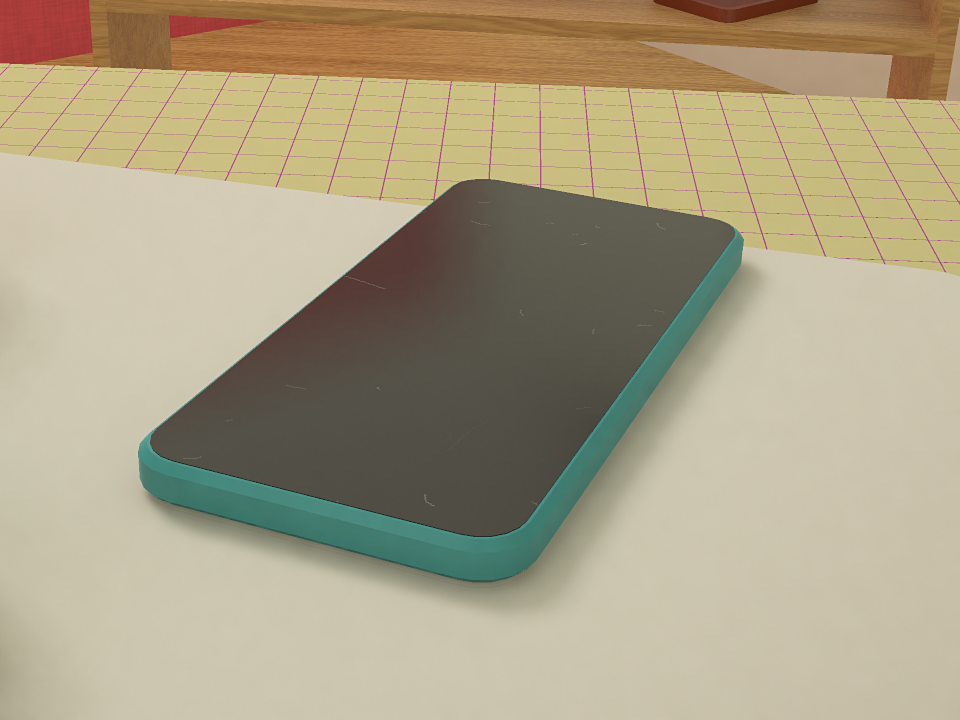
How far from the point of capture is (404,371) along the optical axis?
0.30m

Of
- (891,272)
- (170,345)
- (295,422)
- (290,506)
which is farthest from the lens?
(891,272)

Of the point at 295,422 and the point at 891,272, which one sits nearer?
the point at 295,422

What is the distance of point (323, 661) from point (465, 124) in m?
0.24

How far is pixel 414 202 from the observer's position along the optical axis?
39.5 centimetres

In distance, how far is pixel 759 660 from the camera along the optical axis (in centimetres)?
23.9

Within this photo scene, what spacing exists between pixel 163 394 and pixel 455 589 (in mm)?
81

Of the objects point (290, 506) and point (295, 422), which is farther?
point (295, 422)

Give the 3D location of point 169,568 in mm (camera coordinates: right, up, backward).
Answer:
(-48, -32, -255)

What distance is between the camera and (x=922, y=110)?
47.1 centimetres

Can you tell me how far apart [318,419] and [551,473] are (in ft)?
0.14

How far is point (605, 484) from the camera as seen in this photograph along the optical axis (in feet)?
0.92

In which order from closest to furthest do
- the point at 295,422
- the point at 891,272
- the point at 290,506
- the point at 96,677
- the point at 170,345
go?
the point at 96,677 < the point at 290,506 < the point at 295,422 < the point at 170,345 < the point at 891,272

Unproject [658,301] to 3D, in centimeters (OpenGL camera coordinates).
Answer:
(3.6, 1.2, -32.9)

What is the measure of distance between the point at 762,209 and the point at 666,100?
8.3cm

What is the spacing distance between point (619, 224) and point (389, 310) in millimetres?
68

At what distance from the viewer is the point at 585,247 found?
35.2 centimetres

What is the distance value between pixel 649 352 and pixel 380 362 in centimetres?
5.0

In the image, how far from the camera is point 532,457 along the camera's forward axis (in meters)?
0.27

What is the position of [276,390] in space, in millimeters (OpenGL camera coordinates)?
(-36, -5, -291)

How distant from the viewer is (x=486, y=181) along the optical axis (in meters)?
0.39

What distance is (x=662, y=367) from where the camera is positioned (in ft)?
1.02
